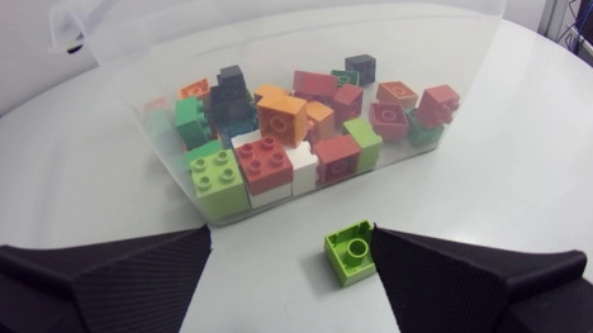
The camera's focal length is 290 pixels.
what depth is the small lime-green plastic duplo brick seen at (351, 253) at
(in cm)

16.7 cm.

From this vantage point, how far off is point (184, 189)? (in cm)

16.7 cm.

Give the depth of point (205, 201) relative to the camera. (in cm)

17.9 cm.

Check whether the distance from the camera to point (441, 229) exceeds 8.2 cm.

Yes.

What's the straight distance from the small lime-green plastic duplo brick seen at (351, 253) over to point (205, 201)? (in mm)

98 mm.

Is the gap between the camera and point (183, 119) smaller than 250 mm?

Yes.

